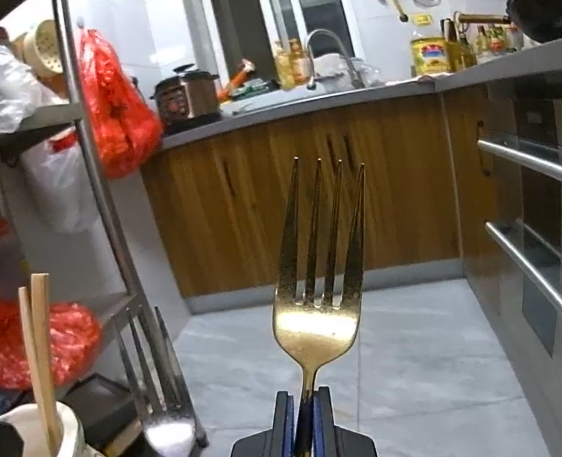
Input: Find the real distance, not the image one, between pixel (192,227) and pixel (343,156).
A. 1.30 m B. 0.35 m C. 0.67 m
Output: C. 0.67 m
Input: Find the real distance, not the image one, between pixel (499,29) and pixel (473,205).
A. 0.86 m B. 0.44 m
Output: A. 0.86 m
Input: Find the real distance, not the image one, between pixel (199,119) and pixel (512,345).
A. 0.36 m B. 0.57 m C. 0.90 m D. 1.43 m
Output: D. 1.43 m
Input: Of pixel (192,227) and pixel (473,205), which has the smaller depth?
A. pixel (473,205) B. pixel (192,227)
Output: A. pixel (473,205)
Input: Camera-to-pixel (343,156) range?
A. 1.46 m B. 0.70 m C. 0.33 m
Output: A. 1.46 m
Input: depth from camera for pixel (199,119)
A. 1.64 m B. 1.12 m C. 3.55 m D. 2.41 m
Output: A. 1.64 m
